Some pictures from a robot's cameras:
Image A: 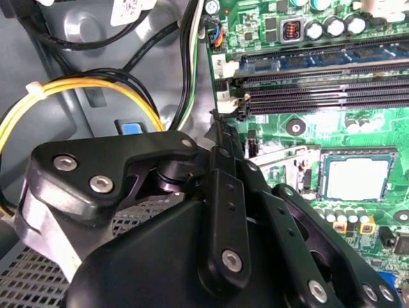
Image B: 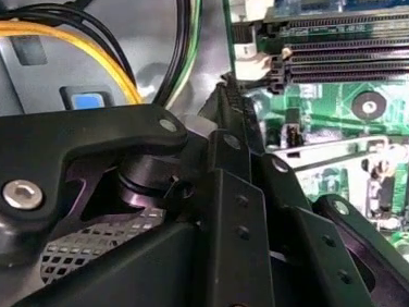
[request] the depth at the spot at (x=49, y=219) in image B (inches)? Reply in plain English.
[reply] I'd estimate 2.8 in.
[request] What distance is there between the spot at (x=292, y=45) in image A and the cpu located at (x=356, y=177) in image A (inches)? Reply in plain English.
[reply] They're about 3.7 in apart.
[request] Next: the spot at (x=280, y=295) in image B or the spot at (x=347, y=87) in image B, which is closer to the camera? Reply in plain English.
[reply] The spot at (x=280, y=295) in image B is closer to the camera.
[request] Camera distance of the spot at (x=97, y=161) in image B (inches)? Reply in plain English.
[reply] About 3.8 in from the camera.
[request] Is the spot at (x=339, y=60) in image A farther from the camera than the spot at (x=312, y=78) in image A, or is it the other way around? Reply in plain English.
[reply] The spot at (x=312, y=78) in image A sits farther back.
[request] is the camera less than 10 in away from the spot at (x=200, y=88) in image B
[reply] yes
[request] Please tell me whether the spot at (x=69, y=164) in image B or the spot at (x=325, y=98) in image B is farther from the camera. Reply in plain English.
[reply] My answer is the spot at (x=325, y=98) in image B.
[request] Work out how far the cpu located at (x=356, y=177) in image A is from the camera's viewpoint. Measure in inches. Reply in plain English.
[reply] Around 6.4 in.
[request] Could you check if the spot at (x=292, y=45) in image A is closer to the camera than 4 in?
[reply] no
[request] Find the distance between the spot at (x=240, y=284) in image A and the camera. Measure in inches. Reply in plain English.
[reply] Around 2.4 in.
